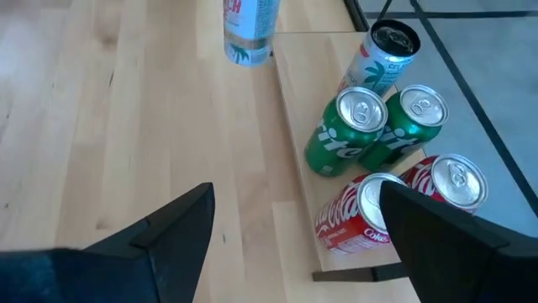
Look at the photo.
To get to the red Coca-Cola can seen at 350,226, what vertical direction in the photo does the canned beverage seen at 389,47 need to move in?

down

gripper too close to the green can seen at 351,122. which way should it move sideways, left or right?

left

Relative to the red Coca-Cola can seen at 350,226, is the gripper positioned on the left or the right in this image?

left

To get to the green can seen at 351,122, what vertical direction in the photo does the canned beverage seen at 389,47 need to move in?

down

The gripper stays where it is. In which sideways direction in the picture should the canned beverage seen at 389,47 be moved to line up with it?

left

